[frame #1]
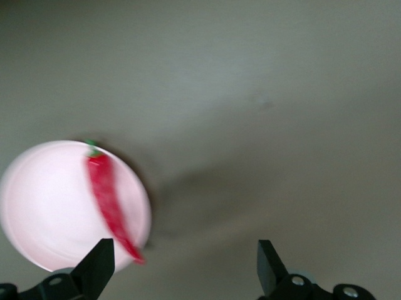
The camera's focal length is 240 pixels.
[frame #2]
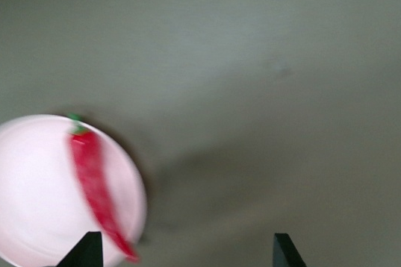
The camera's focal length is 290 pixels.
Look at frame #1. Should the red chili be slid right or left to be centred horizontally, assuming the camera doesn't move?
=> right
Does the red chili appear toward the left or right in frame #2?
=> left
